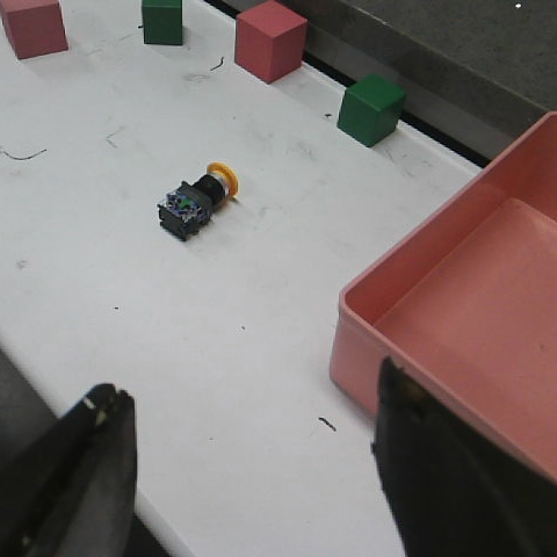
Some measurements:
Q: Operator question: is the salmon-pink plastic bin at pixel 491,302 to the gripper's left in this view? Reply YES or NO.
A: NO
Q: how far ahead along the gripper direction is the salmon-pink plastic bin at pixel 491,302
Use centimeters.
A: 36.2
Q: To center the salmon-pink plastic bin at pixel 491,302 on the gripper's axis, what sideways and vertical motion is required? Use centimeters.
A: 21.2 right, 13.5 down
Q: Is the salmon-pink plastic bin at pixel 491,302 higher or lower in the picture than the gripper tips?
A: higher
